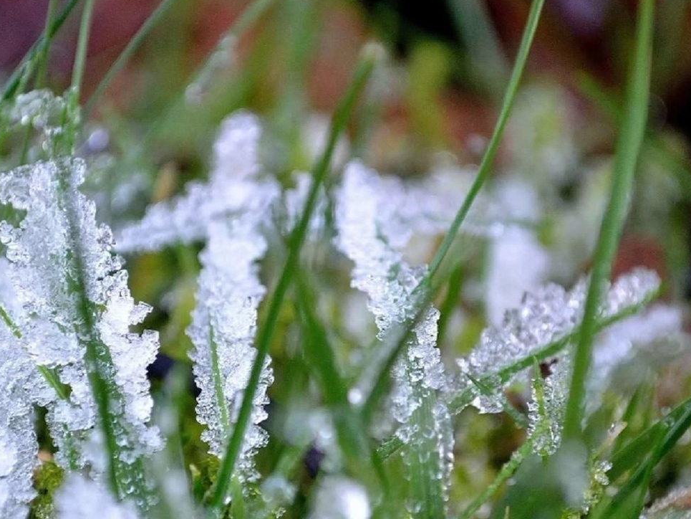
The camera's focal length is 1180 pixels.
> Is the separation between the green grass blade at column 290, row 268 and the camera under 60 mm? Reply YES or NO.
NO.
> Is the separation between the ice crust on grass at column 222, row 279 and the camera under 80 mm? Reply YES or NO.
NO.
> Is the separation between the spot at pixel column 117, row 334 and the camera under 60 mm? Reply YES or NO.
NO.
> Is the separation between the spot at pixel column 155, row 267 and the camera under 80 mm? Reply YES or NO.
NO.
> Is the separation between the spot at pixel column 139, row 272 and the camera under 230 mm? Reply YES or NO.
YES.
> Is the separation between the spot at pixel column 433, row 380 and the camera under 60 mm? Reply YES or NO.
NO.
